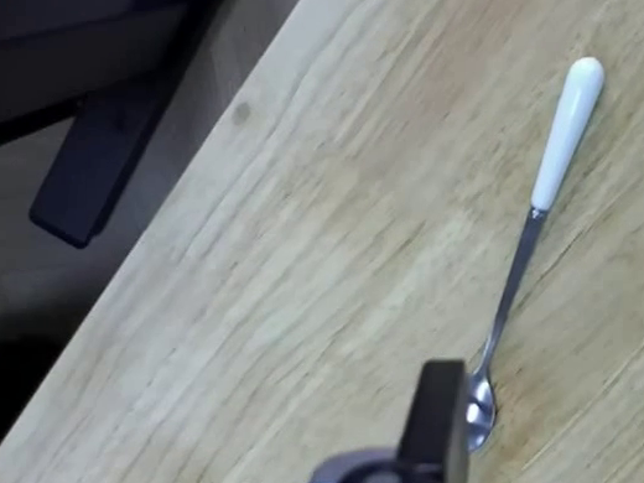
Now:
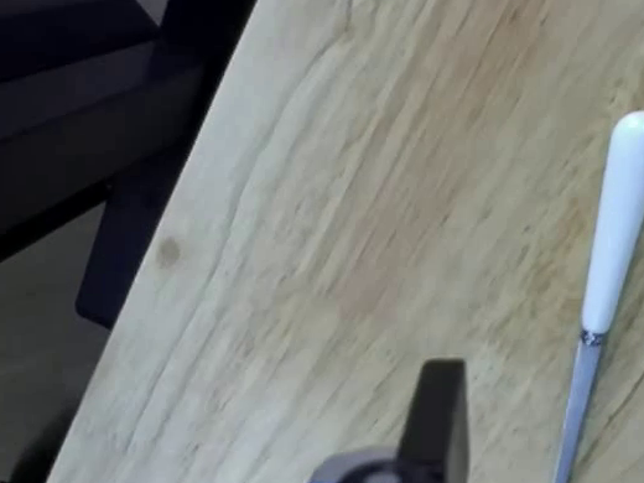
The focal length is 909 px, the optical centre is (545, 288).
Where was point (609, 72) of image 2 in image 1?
[572, 28]
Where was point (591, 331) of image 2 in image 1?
[536, 207]
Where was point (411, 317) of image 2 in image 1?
[411, 184]
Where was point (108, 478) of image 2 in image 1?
[161, 282]
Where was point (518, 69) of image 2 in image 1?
[511, 18]
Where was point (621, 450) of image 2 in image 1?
[545, 302]
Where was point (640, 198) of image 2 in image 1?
[582, 117]
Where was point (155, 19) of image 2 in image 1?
out of view
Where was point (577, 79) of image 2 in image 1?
[550, 30]
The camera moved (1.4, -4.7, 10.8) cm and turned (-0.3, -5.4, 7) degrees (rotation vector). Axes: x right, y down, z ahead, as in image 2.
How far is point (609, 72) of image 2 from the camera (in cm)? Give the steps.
Match in image 1: (572, 28)
Lens distortion: small
With the camera's turn undone = (572, 28) rotated by (0.3, 5.4, -7) degrees = (626, 15)
Shift in y = 15 - 72 = -57 px
Pixels from centre = 15 - 288 = -273 px
Depth = (focal length · move down - pixels from centre · move ahead) / shift = (909 · (-4.7) - (-273) · 10.8) / (-57) = (-4272.3 - (-2948.4)) / (-57) = -1323.9 / (-57) = 23.2 cm
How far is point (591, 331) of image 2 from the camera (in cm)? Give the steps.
Match in image 1: (536, 207)
Lens distortion: small
With the camera's turn undone = (536, 207) rotated by (0.3, 5.4, -7) degrees = (612, 198)
Shift in y = 198 - 331 = -133 px
Pixels from centre = 198 - 288 = -90 px
Depth = (focal length · move down - pixels from centre · move ahead) / shift = (909 · (-4.7) - (-90) · 10.8) / (-133) = (-4272.3 - (-972)) / (-133) = -3300.3 / (-133) = 24.8 cm
